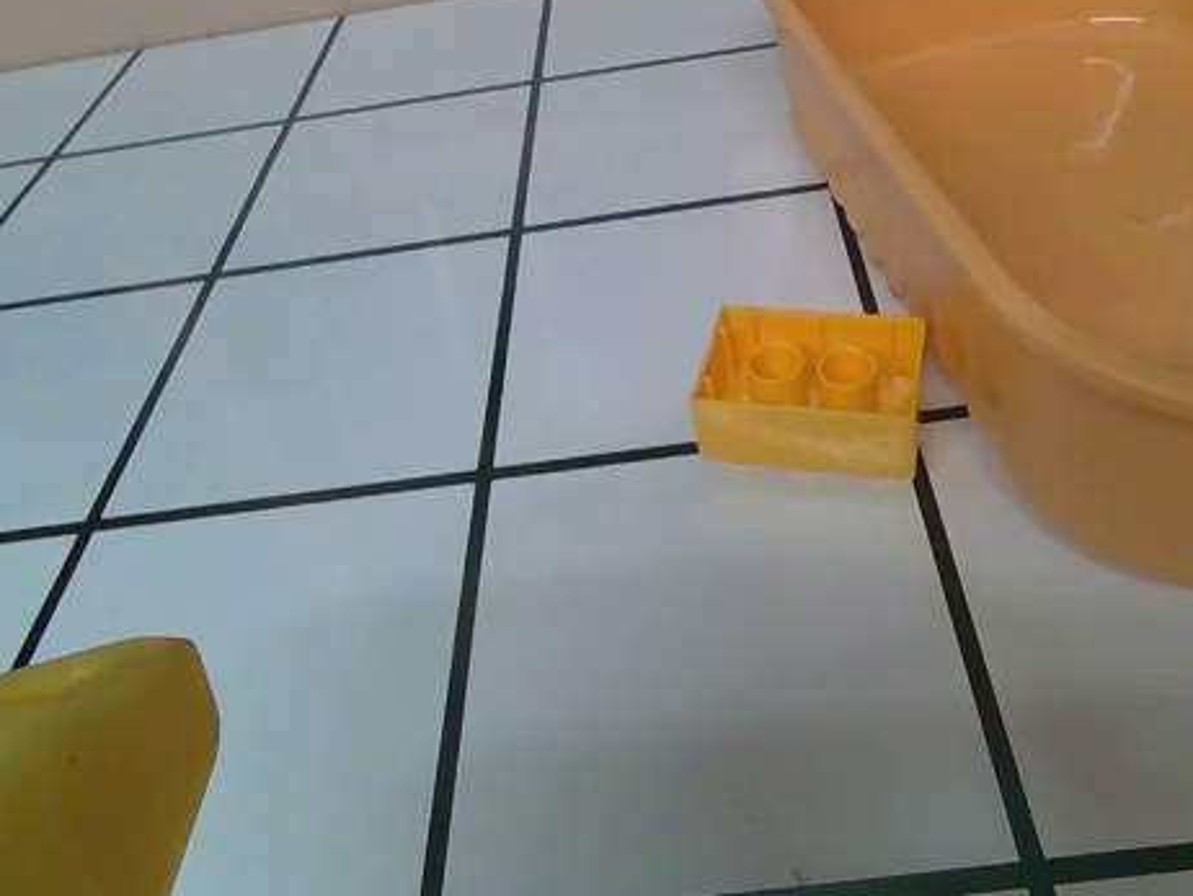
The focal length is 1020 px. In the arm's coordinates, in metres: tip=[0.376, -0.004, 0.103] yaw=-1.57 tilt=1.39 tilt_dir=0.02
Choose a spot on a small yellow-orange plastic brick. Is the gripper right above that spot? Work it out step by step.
Small yellow-orange plastic brick: at (809, 393)
Going straight down, the gripper lands: below the picture
Offset right in the picture ≈ 0.017 m
Offset up in the picture ≈ 0.122 m
Picture right, in the arm's axes = (cos(yaw), sin(yaw)) = (cos(-1.57), sin(-1.57)) = (0.001, -1.000)
Picture up, in the arm's axes = (-sin(yaw), cos(yaw)) = (1.000, 0.001)
Move = offset right × picture right + offset up × picture up = 0.017 × (0.001, -1.000) + 0.122 × (1.000, 0.001) = (0.122, -0.017) m
New position = tip + move = (0.376, -0.004) + (0.122, -0.017) = (0.498, -0.021) m
Length of the move = √(0.122² + (-0.017)²) = 0.123 m
Lined up (within 0.02 m)? 0.123 ≥ 0.02, so no
